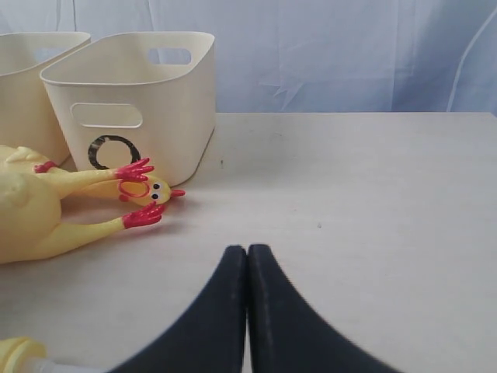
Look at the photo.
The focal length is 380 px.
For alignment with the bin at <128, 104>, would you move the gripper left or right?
Left.
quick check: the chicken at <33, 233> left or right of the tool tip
Left.
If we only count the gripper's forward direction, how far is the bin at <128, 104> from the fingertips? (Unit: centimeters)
32.3 centimeters.
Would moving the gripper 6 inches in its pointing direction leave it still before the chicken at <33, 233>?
Yes.
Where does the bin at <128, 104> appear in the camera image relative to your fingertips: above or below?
Above.
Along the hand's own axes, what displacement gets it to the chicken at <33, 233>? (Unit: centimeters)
19.5 centimeters left, then 10.9 centimeters down, then 21.6 centimeters forward.
